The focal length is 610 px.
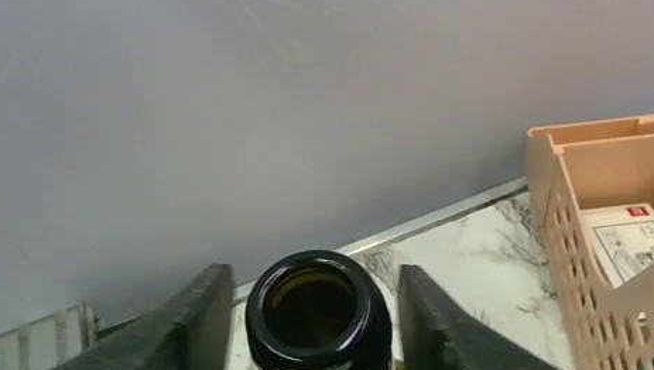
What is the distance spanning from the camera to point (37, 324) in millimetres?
478

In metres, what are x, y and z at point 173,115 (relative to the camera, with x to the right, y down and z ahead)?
(-0.094, -0.042, 0.376)

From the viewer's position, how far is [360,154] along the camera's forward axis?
0.454 metres

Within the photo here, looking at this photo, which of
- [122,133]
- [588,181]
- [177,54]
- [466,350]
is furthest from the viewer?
[588,181]

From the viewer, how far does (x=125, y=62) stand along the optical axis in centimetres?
34.2

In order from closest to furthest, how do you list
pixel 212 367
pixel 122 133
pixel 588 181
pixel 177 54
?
pixel 212 367, pixel 177 54, pixel 122 133, pixel 588 181

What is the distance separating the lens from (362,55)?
39.2 cm

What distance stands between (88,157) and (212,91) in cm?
8.7

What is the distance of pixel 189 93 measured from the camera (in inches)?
14.59

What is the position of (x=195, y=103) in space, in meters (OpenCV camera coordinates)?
(-0.080, -0.049, 0.376)

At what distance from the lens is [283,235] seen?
0.485 metres

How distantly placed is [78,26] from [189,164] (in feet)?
0.385

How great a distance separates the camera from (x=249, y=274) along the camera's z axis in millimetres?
504

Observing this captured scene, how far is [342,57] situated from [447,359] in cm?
31.8

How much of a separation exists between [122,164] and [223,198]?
0.256 feet

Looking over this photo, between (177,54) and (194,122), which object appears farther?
(194,122)

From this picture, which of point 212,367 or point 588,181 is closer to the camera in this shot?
point 212,367

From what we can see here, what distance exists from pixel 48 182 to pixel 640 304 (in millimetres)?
337

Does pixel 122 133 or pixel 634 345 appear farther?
pixel 122 133

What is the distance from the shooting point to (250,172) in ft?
1.411

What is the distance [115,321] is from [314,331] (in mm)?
412

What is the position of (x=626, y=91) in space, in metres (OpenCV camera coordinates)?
(0.249, -0.078, 0.506)

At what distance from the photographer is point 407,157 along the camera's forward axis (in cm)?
47.1
